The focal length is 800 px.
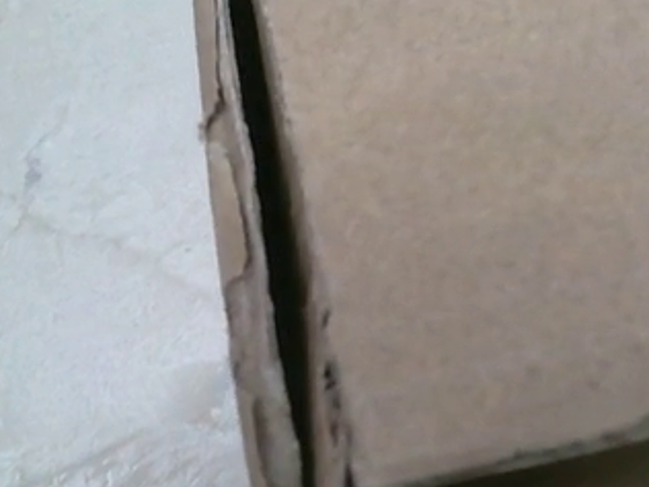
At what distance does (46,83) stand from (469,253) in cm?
31.8

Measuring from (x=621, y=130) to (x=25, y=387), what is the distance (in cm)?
23.0

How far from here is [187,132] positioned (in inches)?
12.56

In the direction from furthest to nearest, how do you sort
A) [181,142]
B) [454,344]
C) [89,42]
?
[89,42], [181,142], [454,344]

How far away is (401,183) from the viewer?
6.2 cm

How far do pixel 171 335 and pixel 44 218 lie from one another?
73 millimetres

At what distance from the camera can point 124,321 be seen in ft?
0.869

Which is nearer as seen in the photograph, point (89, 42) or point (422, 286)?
point (422, 286)

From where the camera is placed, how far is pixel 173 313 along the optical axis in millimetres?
266

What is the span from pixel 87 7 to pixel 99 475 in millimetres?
225

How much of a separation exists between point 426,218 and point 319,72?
0.051 ft

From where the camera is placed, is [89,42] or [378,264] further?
[89,42]

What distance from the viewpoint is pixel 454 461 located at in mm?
53

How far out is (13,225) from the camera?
29.7 centimetres

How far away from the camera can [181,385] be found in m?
0.248

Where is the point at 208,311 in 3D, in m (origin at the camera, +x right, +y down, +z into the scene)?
(-0.038, 0.023, 0.265)

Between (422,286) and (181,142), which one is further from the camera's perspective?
(181,142)

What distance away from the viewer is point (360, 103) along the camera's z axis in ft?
0.214

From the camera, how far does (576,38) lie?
0.214ft

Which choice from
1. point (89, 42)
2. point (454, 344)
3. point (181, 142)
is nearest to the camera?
point (454, 344)

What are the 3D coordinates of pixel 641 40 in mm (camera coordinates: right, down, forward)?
(25, -16, 64)

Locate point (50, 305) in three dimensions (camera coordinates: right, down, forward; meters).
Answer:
(-0.091, 0.021, 0.272)
